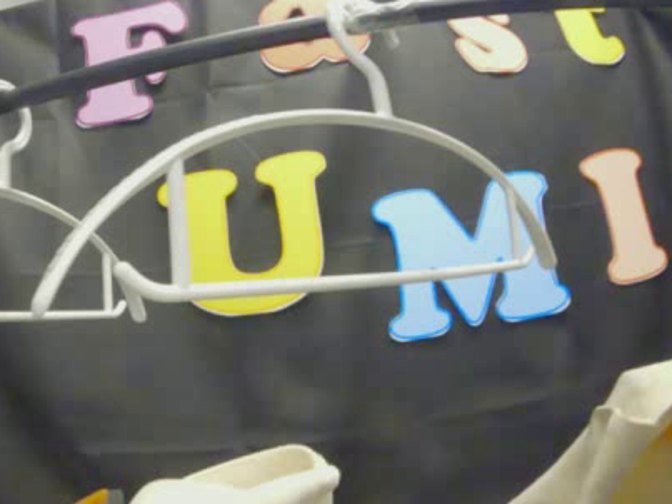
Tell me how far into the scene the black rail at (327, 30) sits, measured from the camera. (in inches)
12.4 in.
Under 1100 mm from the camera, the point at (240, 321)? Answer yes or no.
Yes.
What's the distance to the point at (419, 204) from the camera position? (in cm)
97.1 cm.
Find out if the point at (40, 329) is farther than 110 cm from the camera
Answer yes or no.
No.
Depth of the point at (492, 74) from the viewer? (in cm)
105.2 cm.
